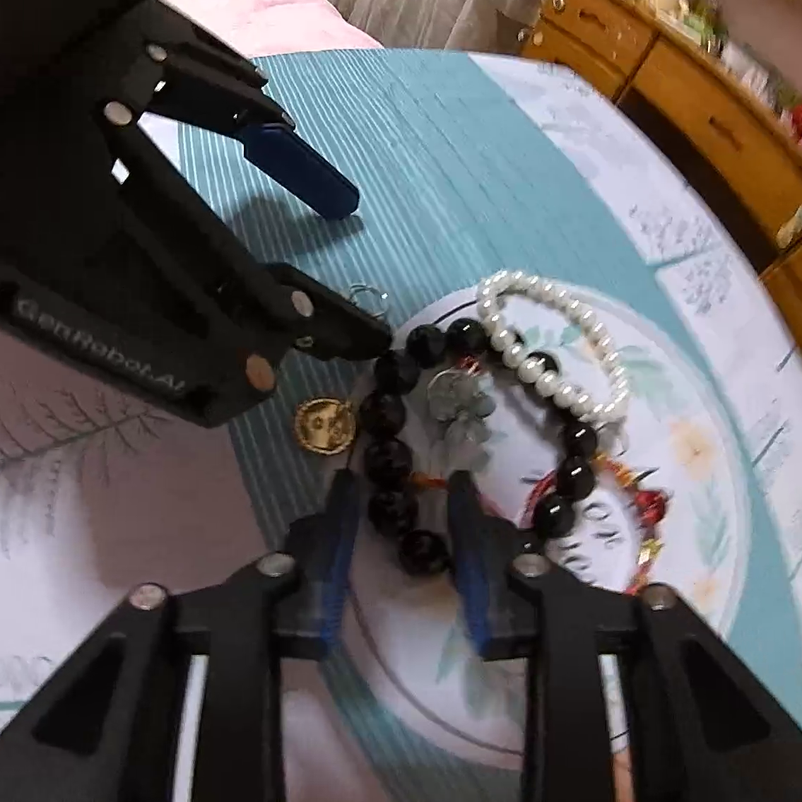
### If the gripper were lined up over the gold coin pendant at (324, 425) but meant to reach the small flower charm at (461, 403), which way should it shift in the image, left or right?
right

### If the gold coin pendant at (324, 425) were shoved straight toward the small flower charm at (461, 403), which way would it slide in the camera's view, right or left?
right

